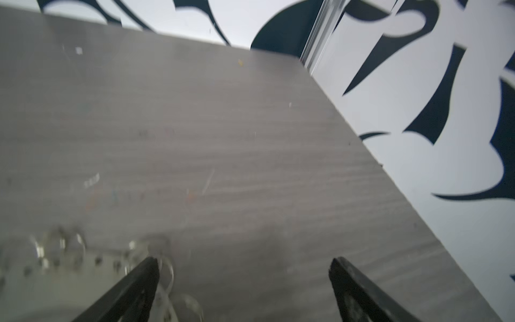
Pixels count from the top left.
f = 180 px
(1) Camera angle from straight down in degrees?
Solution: 44
